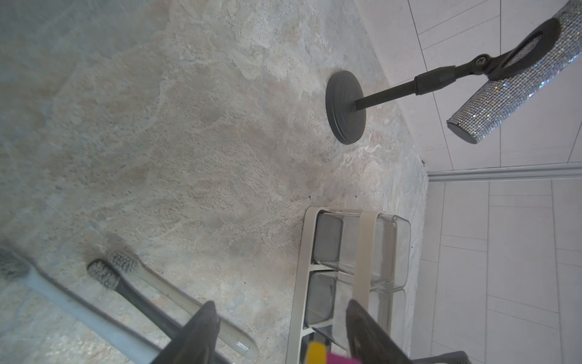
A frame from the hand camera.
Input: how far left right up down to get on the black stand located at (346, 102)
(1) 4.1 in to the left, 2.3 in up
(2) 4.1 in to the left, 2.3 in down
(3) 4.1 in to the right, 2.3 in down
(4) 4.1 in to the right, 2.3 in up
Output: (4)
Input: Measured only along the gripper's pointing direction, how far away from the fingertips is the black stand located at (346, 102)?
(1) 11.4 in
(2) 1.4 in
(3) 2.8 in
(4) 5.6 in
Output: (1)
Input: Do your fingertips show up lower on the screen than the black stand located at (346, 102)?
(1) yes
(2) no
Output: (1)
